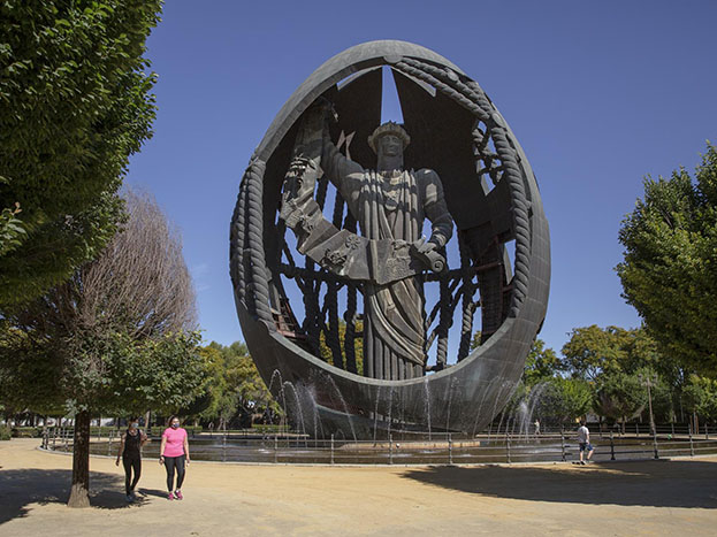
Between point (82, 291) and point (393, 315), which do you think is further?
point (393, 315)

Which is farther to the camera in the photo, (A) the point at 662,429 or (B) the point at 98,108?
(A) the point at 662,429

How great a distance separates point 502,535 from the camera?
21.2 feet

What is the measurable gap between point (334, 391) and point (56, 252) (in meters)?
11.6

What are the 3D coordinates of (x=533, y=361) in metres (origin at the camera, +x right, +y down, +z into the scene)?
(14.14, 7.53, 46.01)

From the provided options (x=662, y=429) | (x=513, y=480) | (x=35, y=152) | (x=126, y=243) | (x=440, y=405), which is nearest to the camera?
(x=35, y=152)

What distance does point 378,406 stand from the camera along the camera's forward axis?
651 inches

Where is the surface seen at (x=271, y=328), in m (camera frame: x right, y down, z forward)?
(-2.64, 1.81, 17.32)

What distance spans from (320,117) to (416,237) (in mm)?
5785

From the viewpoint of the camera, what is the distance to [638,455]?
54.5ft

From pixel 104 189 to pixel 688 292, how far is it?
8638mm

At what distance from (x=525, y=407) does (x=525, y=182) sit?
21342 millimetres

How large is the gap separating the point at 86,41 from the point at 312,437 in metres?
15.5

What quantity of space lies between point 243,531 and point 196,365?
3.35 m

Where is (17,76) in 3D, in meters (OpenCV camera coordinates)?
(-2.98, -1.68, 5.04)

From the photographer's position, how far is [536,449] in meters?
17.9

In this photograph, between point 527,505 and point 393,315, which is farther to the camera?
point 393,315

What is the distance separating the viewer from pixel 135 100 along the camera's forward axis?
7029 millimetres

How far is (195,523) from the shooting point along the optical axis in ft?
23.7

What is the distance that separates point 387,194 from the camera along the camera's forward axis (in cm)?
2058

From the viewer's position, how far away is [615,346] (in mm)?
47347

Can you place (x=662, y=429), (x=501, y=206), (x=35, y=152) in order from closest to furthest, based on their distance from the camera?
(x=35, y=152), (x=501, y=206), (x=662, y=429)

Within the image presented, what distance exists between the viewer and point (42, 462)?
1620 centimetres
